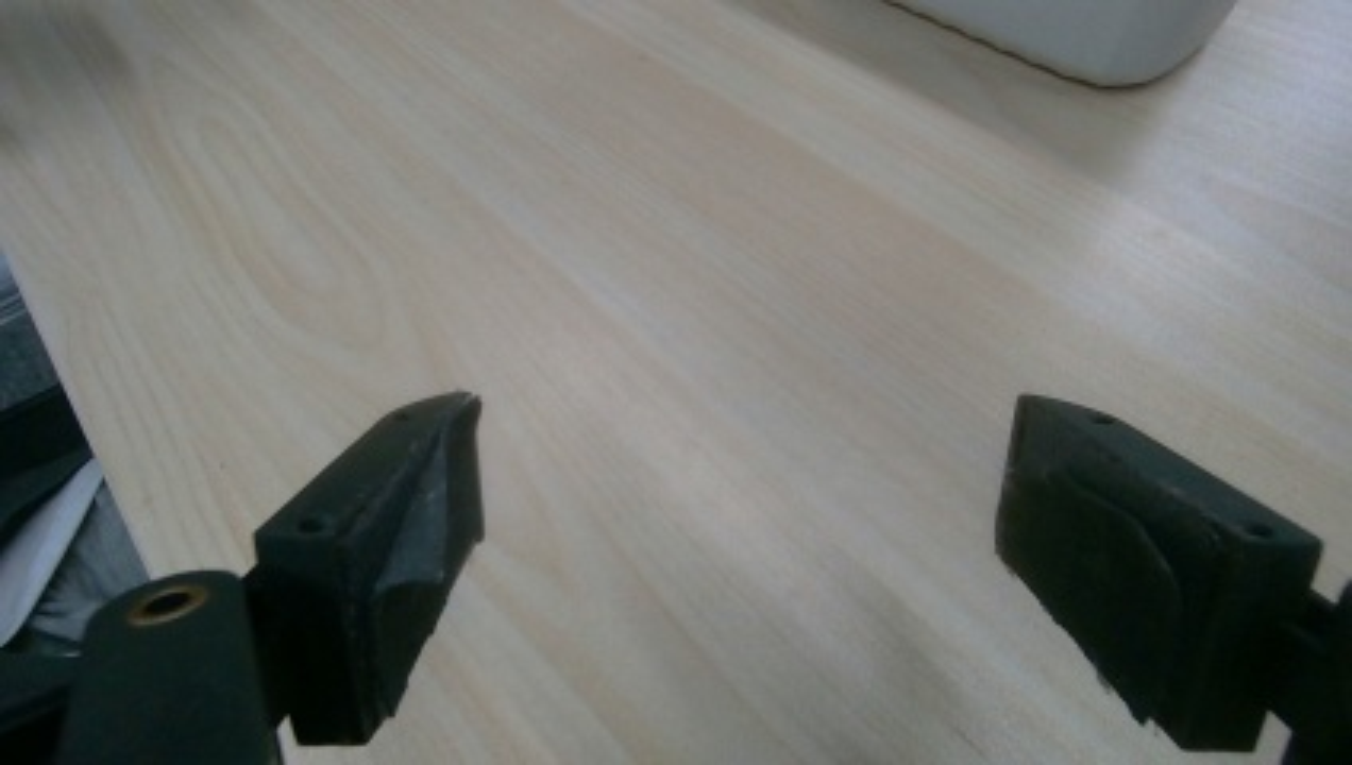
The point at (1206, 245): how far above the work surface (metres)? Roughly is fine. 0.00 meters.
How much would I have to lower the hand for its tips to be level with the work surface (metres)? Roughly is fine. 0.03 meters.
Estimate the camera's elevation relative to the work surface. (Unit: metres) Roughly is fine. 0.13 meters.
